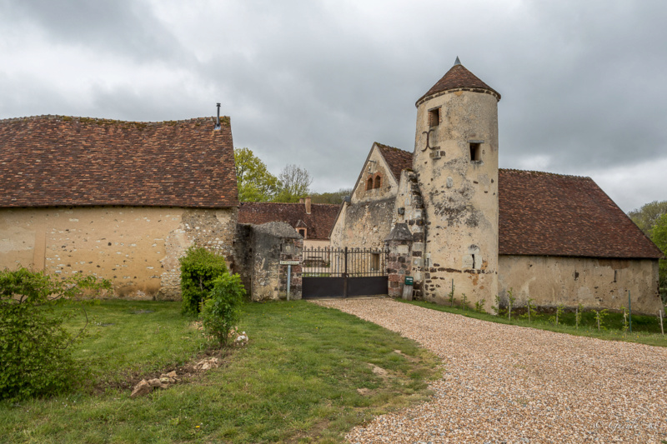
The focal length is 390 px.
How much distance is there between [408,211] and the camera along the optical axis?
16875mm

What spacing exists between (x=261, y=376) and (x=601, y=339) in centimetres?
886

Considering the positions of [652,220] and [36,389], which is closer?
[36,389]

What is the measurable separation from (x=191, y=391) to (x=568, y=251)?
17473 mm

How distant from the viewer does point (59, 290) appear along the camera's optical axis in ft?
17.2

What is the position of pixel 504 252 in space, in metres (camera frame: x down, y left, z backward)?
(1.28, -7.13, -16.36)

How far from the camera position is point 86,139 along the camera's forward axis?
16484mm

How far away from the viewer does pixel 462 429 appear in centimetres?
443

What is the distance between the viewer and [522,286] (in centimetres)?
1706

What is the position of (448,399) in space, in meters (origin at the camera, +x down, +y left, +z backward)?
(2.40, -1.56, -5.32)

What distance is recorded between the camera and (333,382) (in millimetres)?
5848

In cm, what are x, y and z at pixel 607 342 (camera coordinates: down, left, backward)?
(289, -654, -938)

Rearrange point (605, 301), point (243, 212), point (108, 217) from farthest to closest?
point (243, 212) → point (605, 301) → point (108, 217)

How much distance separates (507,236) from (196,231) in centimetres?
1300

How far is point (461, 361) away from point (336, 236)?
16.5m

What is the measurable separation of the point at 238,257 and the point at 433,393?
36.3ft

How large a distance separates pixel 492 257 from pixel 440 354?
9018 millimetres

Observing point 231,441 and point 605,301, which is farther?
point 605,301

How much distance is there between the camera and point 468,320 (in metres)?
11.8

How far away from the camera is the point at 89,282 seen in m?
5.66

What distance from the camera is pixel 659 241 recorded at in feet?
98.8

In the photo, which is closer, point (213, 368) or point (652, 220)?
point (213, 368)

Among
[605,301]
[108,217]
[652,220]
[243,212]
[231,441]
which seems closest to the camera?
[231,441]
